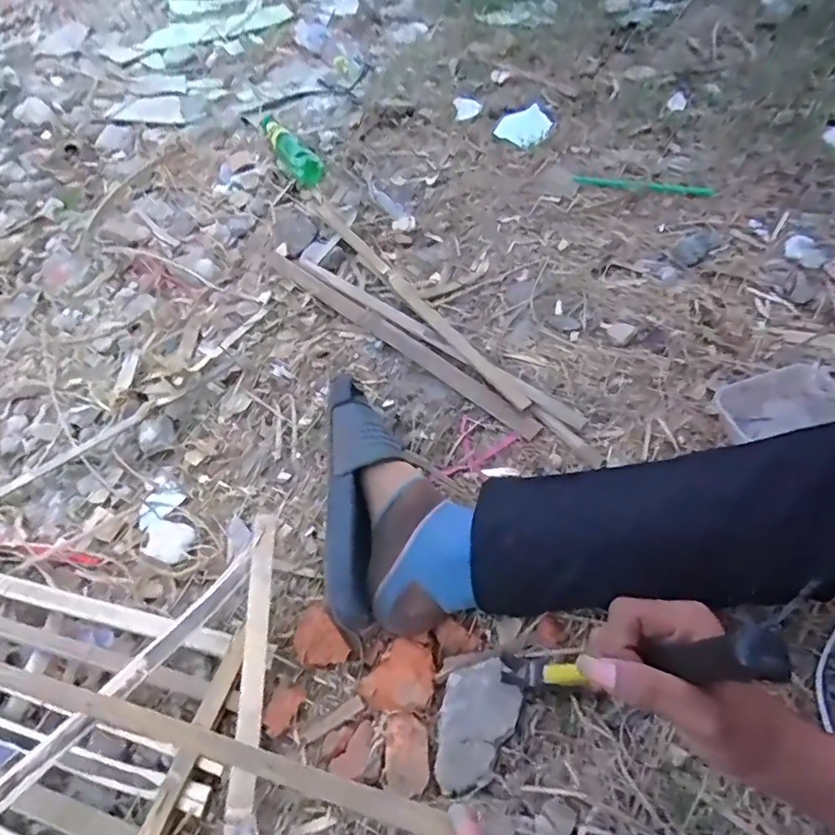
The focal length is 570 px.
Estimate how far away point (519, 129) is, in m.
1.049
